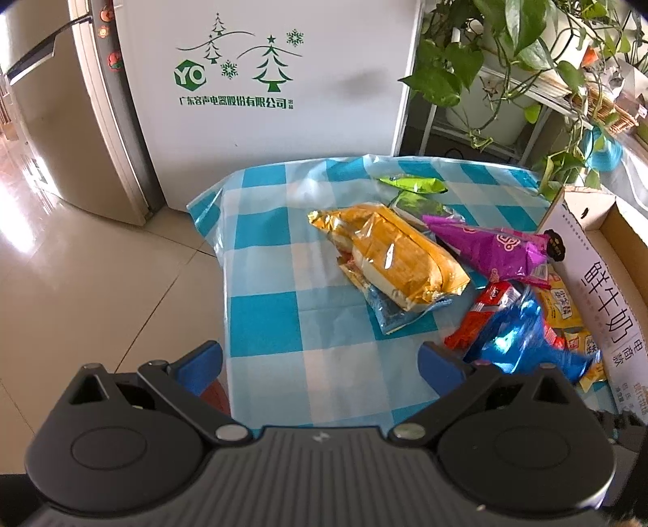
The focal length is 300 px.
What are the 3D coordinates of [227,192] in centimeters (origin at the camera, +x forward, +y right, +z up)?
(35.7, -11.7, 10.1)

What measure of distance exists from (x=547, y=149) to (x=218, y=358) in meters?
0.697

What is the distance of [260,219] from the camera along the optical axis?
31.5 cm

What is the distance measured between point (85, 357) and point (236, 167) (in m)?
0.518

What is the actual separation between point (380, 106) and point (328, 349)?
322 millimetres

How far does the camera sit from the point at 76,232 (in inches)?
27.21

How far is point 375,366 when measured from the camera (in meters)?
0.218

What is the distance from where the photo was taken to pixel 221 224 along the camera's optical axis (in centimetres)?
32.3

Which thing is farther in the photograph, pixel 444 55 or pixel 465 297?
pixel 444 55

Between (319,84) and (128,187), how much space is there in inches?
20.19

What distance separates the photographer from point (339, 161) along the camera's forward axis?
408mm

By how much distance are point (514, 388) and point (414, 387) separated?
0.470 feet

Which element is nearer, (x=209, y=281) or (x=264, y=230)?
(x=264, y=230)

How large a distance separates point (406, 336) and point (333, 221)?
111mm

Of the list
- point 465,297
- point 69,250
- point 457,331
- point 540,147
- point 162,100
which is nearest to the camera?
point 457,331

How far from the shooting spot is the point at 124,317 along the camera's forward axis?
54.9cm

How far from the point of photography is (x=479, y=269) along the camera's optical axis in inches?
9.25

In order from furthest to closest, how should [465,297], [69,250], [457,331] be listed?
[69,250] > [465,297] > [457,331]

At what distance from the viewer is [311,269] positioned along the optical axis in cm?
27.2

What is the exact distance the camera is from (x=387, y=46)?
0.288m

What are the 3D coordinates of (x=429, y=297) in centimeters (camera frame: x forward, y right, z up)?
(19.0, 7.1, -1.6)

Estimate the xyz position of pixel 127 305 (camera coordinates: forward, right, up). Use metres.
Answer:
(0.567, -0.427, -0.071)

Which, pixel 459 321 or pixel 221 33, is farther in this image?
pixel 221 33
